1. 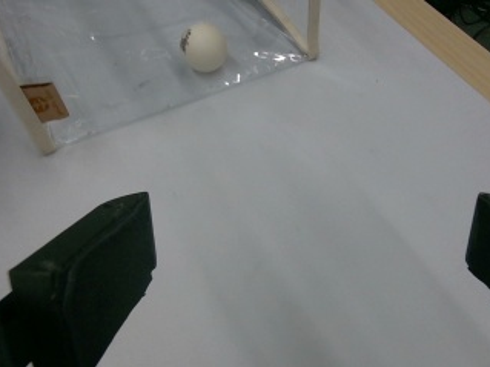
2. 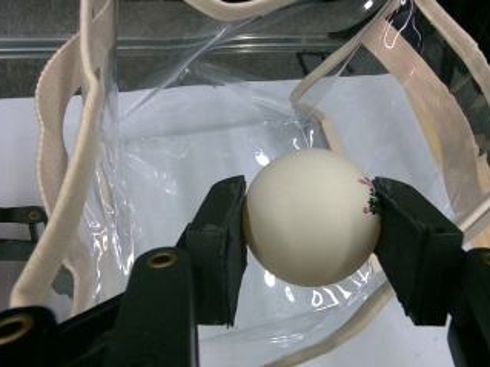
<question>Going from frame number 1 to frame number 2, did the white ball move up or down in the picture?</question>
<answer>Down</answer>
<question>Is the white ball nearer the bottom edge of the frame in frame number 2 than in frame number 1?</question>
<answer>Yes</answer>
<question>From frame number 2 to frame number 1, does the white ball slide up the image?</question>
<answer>Yes</answer>
